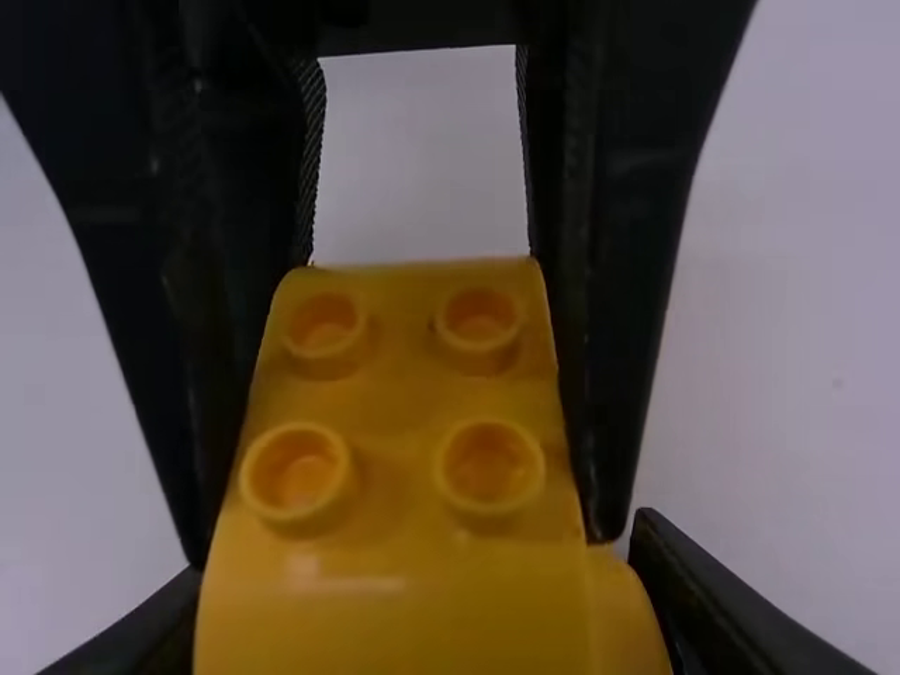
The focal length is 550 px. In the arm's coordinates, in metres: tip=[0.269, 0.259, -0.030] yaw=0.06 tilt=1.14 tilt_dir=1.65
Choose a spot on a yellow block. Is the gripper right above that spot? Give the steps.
Yellow block: pixel (401, 533)
Spot straight below the gripper: (455, 546)
Error right in the picture ≈ -0.002 m
Error up in the picture ≈ -0.016 m, after correcting for the viewing angle (in raw pixels, the point is above the landing spot)
Picture right, in the arm's axes = (cos(yaw), sin(yaw)) = (cos(0.06), sin(0.06)) = (0.998, 0.060)
Picture up, in the arm's axes = (-sin(yaw), cos(yaw)) = (-0.060, 0.998)
Move = error right × picture right + error up × picture up = -0.002 × (0.998, 0.060) + (-0.016) × (-0.060, 0.998) = (-0.001, -0.016) m
Goal = tip + move = (0.269, 0.259) + (-0.001, -0.016) = (0.268, 0.243) m
Length of the move = √((-0.001)² + (-0.016)²) = 0.016 m
Lined up (within 0.02 m)? 0.016 < 0.02, so yes
